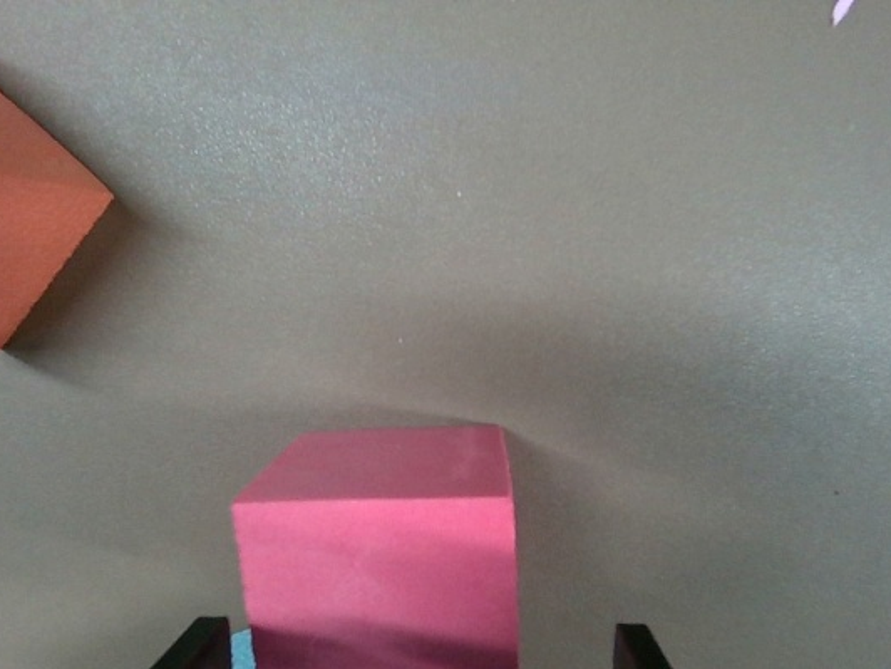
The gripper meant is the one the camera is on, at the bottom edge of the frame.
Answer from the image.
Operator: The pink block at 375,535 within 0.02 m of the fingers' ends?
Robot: no
